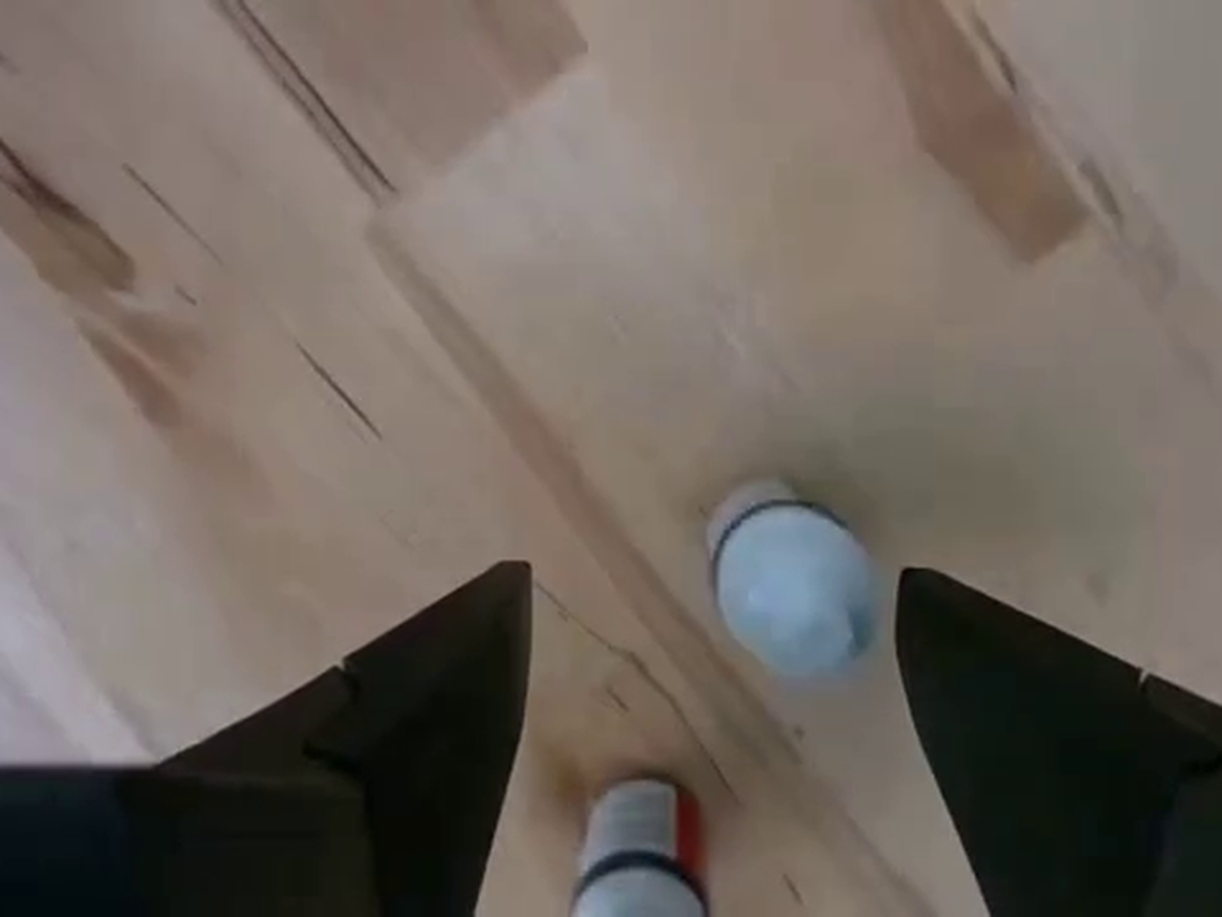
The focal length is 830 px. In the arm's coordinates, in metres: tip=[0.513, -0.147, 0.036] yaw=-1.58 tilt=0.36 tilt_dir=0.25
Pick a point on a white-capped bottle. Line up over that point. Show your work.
White-capped bottle: at (795, 579)
Going straight down, the gripper lands at: (731, 609)
Offset right in the picture ≈ 0.007 m
Offset up in the picture ≈ 0.008 m
Picture right, in the arm's axes = (cos(yaw), sin(yaw)) = (cos(-1.58), sin(-1.58)) = (-0.009, -1.000)
Picture up, in the arm's axes = (-sin(yaw), cos(yaw)) = (1.000, -0.009)
Move = offset right × picture right + offset up × picture up = 0.007 × (-0.009, -1.000) + 0.008 × (1.000, -0.009) = (0.008, -0.007) m
Target = tip + move = (0.513, -0.147) + (0.008, -0.007) = (0.521, -0.154) m
Length of the move = √(0.008² + (-0.007)²) = 0.011 m
Lined up before the move (within 0.02 m)? 0.011 < 0.02, so yes
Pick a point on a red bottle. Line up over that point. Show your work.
Red bottle: at (630, 849)
Going straight down, the gripper lands at: (731, 609)
Offset right in the picture ≈ -0.014 m
Offset up in the picture ≈ -0.033 m
Picture right, in the arm's axes = (cos(yaw), sin(yaw)) = (cos(-1.58), sin(-1.58)) = (-0.009, -1.000)
Picture up, in the arm's axes = (-sin(yaw), cos(yaw)) = (1.000, -0.009)
Move = offset right × picture right + offset up × picture up = -0.014 × (-0.009, -1.000) + (-0.033) × (1.000, -0.009) = (-0.033, 0.014) m
Target = tip + move = (0.513, -0.147) + (-0.033, 0.014) = (0.480, -0.133) m
Length of the move = √((-0.033)² + 0.014²) = 0.036 m
Lined up before the move (within 0.02 m)? 0.036 ≥ 0.02, so no
